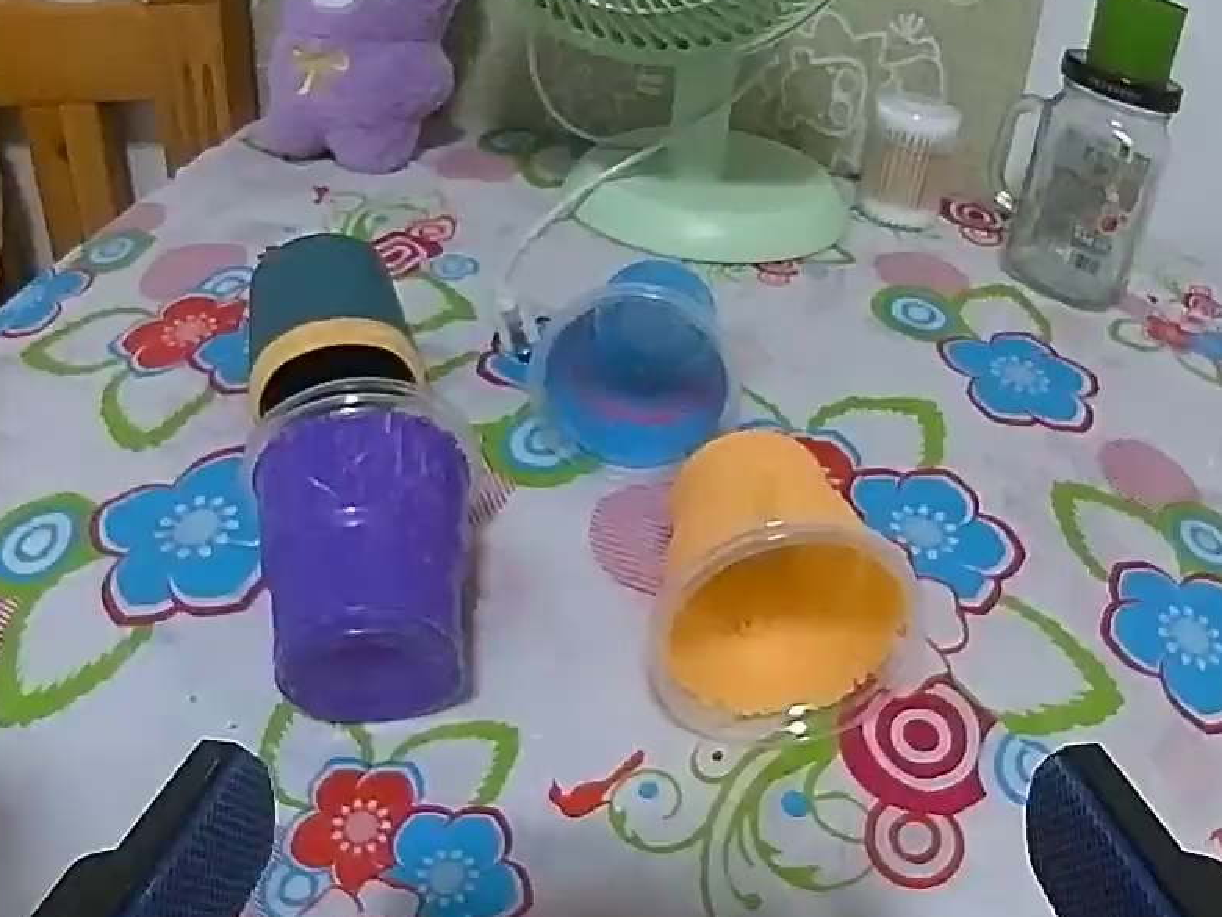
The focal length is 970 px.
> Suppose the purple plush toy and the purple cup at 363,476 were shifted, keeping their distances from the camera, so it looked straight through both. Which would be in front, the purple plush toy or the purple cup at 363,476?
the purple cup
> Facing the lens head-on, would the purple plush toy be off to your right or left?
right
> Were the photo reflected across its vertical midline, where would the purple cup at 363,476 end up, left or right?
right
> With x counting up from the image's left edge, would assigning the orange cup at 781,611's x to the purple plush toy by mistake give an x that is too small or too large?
too large
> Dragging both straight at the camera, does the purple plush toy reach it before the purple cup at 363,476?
no
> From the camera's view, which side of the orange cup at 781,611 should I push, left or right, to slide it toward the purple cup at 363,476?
right
